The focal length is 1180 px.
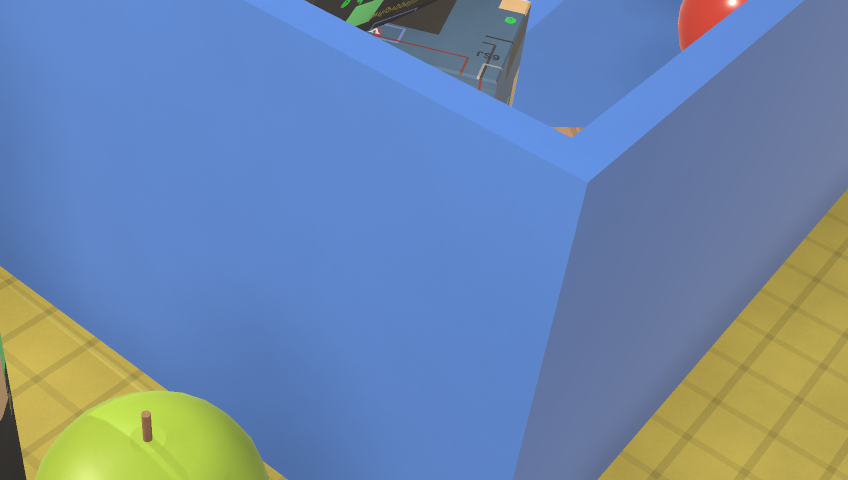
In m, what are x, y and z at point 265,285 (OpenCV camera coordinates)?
(-0.046, 0.013, 0.343)

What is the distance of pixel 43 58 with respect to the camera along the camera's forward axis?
359 millimetres

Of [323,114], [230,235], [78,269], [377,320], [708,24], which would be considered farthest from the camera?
[708,24]

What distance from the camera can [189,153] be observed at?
335mm

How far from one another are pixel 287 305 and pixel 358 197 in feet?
0.188

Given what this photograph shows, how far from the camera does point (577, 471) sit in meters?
0.373

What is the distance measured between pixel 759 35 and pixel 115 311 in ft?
0.767

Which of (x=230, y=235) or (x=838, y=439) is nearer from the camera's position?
(x=230, y=235)

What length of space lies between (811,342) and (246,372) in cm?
23.0

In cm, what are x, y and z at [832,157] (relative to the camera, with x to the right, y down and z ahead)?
(16.4, -3.3, 47.5)

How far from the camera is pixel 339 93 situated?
28.3 centimetres

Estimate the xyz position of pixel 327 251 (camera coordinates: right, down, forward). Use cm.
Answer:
(-2.6, 0.3, 31.6)

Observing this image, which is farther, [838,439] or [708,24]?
[708,24]

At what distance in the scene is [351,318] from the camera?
0.324 meters

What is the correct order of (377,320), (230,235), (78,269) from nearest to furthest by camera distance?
(377,320)
(230,235)
(78,269)

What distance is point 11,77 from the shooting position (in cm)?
37.7

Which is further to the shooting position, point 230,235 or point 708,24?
point 708,24

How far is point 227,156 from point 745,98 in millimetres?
142

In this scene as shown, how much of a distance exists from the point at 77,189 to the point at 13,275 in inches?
3.20

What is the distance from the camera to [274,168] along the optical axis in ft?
1.028

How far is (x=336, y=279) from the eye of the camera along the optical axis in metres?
0.320

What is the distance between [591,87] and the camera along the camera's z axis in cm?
58.5
